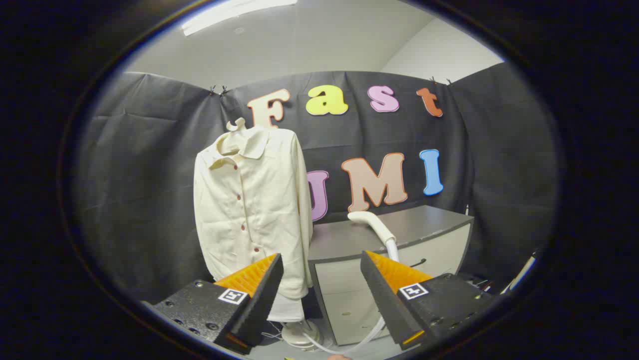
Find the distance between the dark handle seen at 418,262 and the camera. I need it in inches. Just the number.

13.3

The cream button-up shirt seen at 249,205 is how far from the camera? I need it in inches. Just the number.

16.5

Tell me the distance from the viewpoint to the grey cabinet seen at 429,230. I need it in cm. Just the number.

38.3

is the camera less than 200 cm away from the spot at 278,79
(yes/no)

yes

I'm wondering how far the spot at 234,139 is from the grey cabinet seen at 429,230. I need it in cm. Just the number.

69.1

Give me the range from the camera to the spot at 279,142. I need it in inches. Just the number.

17.8

